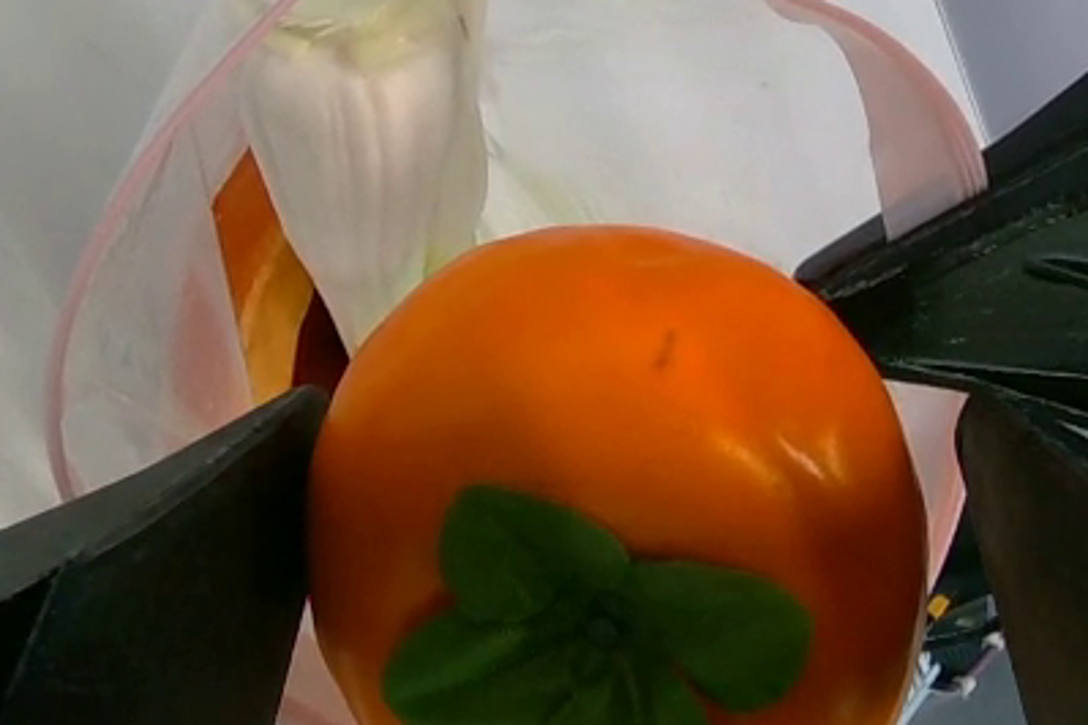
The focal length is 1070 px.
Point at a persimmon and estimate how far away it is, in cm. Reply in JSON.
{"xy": [623, 551], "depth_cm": 11.3}
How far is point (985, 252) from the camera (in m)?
0.149
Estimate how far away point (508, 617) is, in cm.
11.5
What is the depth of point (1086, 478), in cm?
10.7
